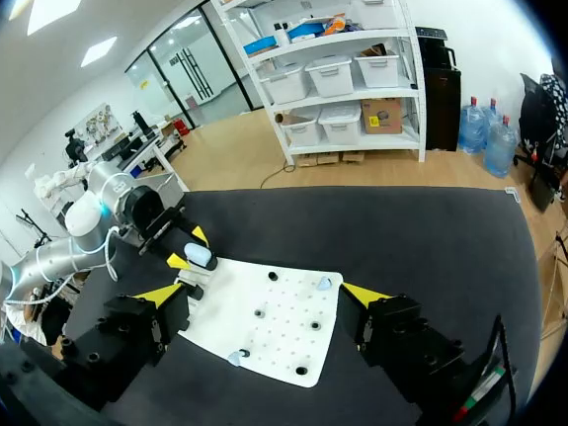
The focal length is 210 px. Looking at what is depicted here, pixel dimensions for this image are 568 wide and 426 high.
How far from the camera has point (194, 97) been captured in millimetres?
3490

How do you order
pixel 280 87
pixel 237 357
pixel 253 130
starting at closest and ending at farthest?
pixel 237 357
pixel 280 87
pixel 253 130

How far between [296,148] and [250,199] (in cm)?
136.6

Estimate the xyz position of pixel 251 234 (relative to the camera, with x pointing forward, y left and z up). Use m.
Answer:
(0.386, 0.060, -0.041)

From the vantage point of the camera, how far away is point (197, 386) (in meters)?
0.207

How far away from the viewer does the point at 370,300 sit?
8.0 centimetres

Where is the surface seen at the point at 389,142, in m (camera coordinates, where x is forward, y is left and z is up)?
(1.389, -0.813, 0.531)

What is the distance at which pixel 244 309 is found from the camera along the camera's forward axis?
27.7 cm

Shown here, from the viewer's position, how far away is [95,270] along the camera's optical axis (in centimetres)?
49.5

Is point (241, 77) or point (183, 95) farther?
point (183, 95)

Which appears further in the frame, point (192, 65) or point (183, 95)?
point (183, 95)

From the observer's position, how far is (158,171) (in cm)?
315.2

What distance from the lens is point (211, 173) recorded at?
7.546 feet

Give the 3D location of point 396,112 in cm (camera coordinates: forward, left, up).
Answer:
(127.0, -85.5, 74.8)

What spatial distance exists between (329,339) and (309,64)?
5.066 ft

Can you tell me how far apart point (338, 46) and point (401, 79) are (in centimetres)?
56.9

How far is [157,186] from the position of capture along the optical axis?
24.25 inches

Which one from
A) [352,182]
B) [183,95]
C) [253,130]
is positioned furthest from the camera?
[183,95]

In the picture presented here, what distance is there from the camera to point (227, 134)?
2969 millimetres

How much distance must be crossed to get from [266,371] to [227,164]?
2.322 metres

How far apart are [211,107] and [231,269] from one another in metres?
4.161

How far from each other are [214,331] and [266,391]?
0.392 ft

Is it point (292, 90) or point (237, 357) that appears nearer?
point (237, 357)
